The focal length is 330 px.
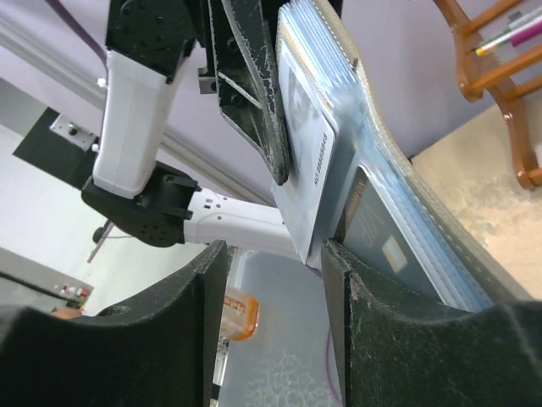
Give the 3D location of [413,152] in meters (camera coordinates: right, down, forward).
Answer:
(0.285, -0.116, 0.689)

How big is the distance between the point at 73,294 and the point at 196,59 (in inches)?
95.80

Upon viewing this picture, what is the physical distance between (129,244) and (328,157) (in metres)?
2.929

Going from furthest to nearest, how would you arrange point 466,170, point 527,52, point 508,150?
1. point 466,170
2. point 508,150
3. point 527,52

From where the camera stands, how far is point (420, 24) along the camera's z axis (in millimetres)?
519

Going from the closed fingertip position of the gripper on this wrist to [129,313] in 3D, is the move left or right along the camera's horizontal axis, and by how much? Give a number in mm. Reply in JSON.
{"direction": "left", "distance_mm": 29}

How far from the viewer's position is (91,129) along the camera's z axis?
97.7 cm

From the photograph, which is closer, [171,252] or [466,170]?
[466,170]

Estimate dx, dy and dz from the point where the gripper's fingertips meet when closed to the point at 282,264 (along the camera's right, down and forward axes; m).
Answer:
(0.015, 0.121, 0.667)

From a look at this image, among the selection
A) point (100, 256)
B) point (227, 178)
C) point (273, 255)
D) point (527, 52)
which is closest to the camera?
point (527, 52)

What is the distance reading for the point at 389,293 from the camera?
0.083 metres

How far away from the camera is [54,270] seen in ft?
7.858

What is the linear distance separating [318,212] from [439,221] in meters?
0.057

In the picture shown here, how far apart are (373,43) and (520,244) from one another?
0.376 m

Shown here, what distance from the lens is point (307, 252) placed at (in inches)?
6.38

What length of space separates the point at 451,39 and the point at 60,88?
0.922 metres

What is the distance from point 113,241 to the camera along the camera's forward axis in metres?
2.687

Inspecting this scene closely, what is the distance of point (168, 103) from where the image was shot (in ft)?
1.024

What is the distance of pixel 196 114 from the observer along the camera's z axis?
67.9cm

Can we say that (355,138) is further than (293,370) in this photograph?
No

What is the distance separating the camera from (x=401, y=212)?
0.091 meters

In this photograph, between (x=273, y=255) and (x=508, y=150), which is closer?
(x=508, y=150)

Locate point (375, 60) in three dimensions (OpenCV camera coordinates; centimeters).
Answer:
(17.1, -25.4, 56.9)

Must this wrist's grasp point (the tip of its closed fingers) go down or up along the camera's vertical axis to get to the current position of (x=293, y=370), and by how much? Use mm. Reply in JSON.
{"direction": "down", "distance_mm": 276}

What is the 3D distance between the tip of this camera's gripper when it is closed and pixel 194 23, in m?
0.182

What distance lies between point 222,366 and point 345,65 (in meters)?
0.819

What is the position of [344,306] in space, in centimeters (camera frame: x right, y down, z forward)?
(1.9, 2.8, 9.5)
